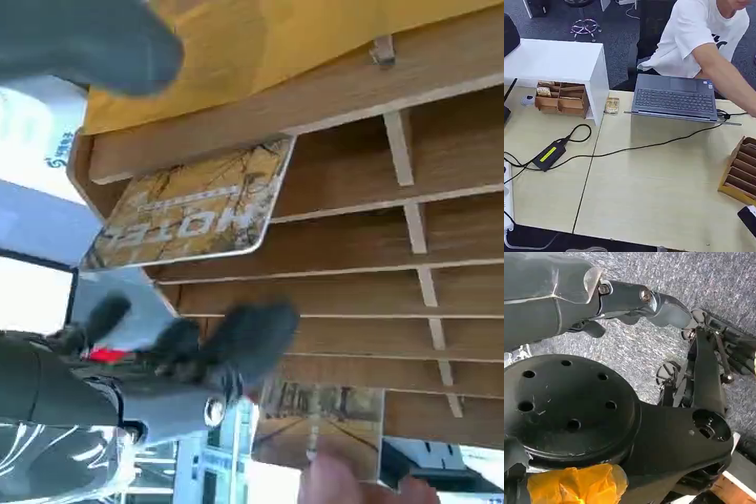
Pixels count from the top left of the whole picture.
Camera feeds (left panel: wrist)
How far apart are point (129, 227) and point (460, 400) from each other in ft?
0.52

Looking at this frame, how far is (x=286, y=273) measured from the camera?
0.16 metres

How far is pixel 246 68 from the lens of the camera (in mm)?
129

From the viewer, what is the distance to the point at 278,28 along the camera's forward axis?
12.7 cm

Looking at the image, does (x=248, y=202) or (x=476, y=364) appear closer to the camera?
(x=248, y=202)

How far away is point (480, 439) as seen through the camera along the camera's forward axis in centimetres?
20.3

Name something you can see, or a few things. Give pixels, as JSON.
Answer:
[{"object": "rack", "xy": [472, 116]}]

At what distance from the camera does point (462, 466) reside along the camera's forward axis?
1353 millimetres

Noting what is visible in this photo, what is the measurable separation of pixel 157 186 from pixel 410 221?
0.231 feet

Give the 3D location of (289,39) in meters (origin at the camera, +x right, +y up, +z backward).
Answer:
(0.009, 0.057, -0.124)

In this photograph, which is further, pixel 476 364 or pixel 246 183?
pixel 476 364

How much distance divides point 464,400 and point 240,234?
16.1 centimetres

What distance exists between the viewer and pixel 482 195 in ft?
0.46

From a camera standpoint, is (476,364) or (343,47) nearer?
(343,47)

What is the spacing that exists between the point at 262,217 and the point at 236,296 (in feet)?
0.30

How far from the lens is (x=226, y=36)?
136 mm

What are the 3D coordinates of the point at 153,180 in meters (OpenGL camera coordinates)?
(-0.030, 0.022, -0.135)

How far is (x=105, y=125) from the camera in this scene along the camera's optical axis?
0.15 meters
